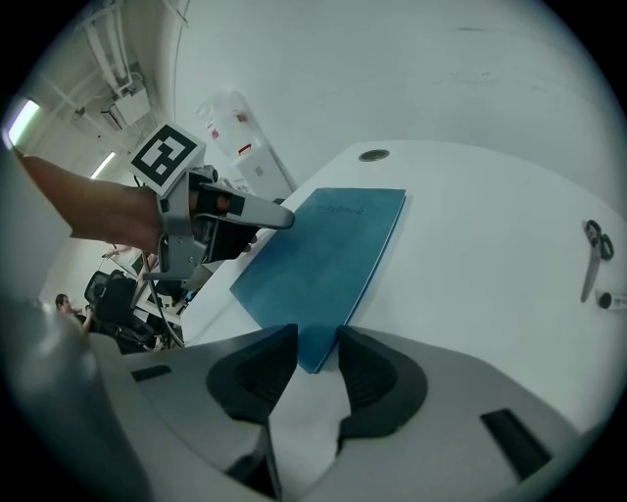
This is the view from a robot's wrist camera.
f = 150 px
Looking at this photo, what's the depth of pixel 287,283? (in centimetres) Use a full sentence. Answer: From the lens, pixel 287,283 is about 14.8 centimetres away.
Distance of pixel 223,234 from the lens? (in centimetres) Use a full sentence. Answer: In this image, the depth of pixel 223,234 is roughly 16.7 centimetres.
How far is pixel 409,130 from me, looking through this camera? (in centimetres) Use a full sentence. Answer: The camera sees pixel 409,130 at a depth of 37.7 centimetres.
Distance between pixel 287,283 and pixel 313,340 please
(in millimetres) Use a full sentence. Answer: The actual distance between pixel 287,283 and pixel 313,340 is close to 61 millimetres.
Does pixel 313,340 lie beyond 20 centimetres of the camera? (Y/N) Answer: N.
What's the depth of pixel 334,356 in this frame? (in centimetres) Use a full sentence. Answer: The distance between the lens and pixel 334,356 is 9.9 centimetres.
